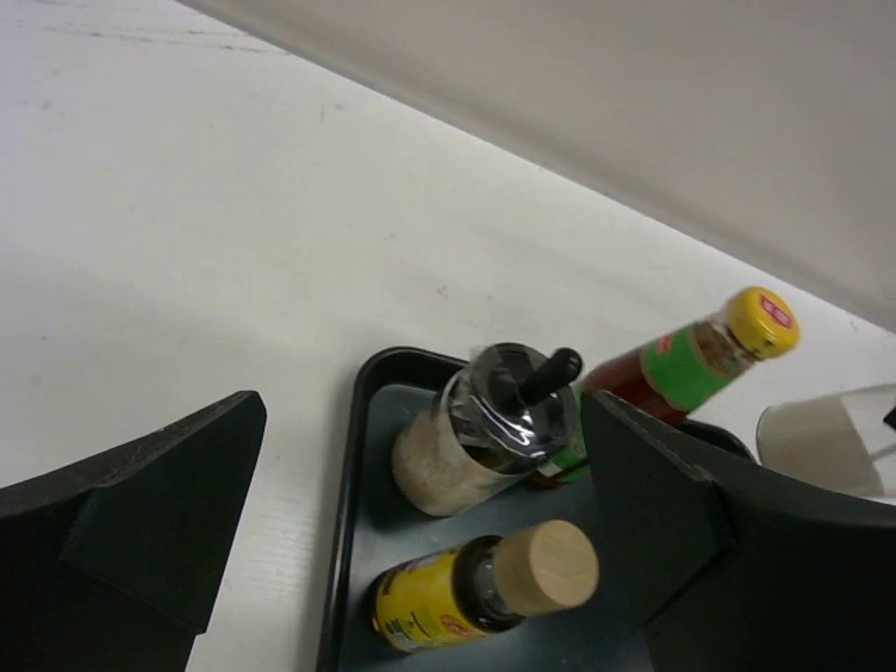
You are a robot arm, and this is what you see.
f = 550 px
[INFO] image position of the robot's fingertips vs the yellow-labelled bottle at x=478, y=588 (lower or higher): higher
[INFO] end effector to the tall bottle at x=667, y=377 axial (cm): 8
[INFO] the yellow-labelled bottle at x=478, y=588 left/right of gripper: right
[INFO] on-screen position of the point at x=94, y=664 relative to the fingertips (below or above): below
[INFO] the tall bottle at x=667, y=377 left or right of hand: right
